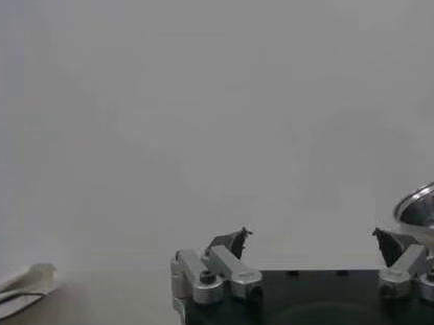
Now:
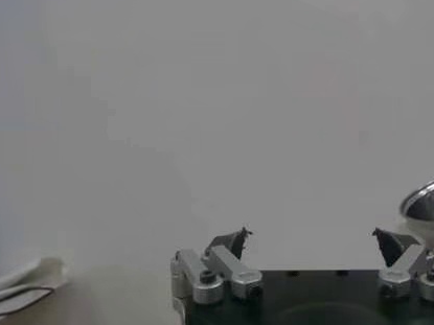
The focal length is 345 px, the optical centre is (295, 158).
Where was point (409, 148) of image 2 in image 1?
[403, 152]
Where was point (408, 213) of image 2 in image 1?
[402, 218]
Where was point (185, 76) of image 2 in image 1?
[179, 80]
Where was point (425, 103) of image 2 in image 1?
[419, 108]
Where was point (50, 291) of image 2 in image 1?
[41, 296]
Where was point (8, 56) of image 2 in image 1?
out of view
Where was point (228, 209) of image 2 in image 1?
[222, 213]
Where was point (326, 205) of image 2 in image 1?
[321, 209]
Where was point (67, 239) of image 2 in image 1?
[59, 244]
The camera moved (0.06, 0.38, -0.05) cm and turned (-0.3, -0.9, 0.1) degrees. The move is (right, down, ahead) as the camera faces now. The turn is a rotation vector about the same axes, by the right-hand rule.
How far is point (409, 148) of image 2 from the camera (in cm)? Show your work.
Same point in image 1: (403, 152)
Lens distortion: small
With the camera's turn undone = (403, 152) rotated by (0.3, 0.9, -0.1) degrees = (409, 150)
Shift in y = 150 - 148 = 2 px, too small to triangulate
Depth: about 70.2 cm
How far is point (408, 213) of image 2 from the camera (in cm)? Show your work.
Same point in image 1: (402, 218)
Lens distortion: small
With the camera's turn undone = (402, 218) rotated by (0.3, 0.9, -0.1) degrees = (408, 216)
Shift in y = 216 - 213 = 3 px, too small to triangulate
Depth: about 44.1 cm
